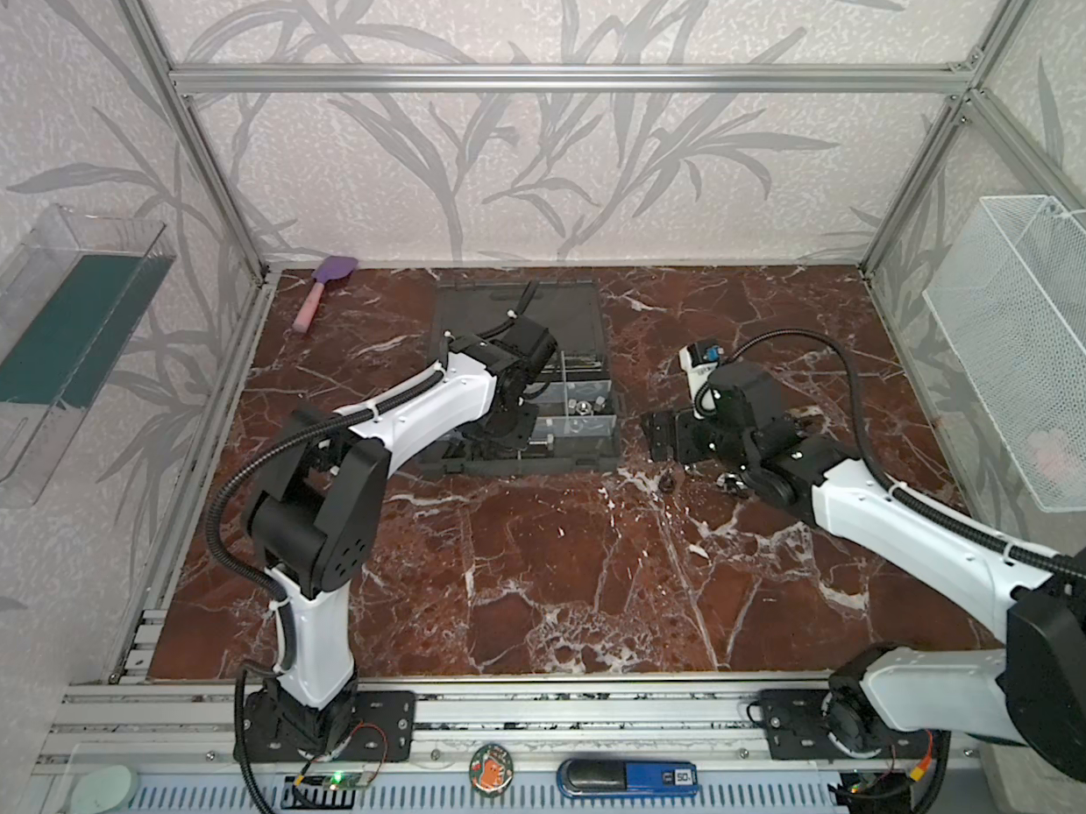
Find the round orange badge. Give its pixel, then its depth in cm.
(493, 766), 72.2 cm
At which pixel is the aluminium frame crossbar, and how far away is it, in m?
(850, 80), 0.964 m
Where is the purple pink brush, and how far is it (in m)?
(336, 265), 1.255 m
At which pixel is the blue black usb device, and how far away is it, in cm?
(585, 775), 67.3 cm
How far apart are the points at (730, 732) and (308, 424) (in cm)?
62.6
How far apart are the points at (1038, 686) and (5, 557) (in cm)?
94.9
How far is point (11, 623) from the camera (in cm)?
70.6
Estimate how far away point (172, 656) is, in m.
0.816
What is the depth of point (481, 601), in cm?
85.0
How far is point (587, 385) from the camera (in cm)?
103.5
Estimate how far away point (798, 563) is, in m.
0.882
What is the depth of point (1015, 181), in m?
0.883
